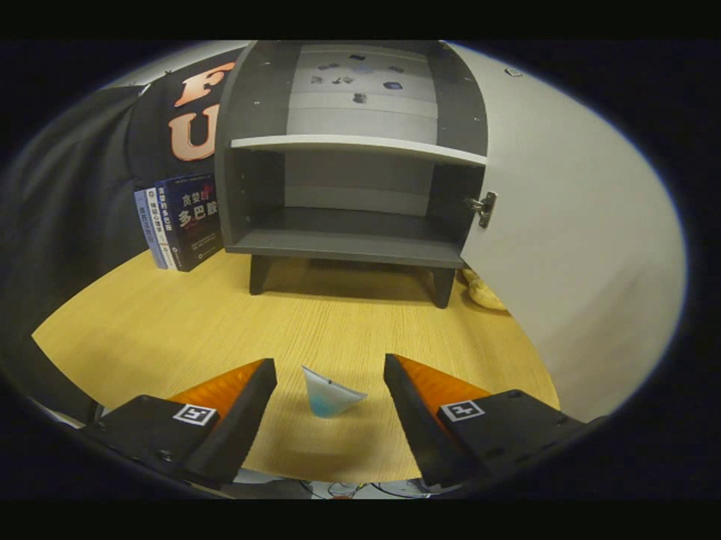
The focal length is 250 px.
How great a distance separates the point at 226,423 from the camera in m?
0.065

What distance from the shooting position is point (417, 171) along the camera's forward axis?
544 millimetres

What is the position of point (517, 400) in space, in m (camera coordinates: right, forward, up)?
(0.070, 0.074, -0.061)

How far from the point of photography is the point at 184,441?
4.3cm

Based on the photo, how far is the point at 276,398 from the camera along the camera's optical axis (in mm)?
219

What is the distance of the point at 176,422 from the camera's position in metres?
0.051

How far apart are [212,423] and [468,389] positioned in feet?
0.373

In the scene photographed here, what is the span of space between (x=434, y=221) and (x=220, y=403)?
0.557 m

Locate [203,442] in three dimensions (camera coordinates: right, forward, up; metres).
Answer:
(-0.050, 0.049, -0.067)

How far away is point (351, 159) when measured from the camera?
1.751 ft

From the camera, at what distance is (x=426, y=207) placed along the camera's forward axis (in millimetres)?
594

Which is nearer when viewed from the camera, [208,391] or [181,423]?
[181,423]

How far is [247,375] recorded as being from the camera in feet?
0.372

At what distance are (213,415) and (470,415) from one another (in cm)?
9.8

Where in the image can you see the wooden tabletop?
(158, 330)

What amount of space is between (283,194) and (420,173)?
0.340 meters
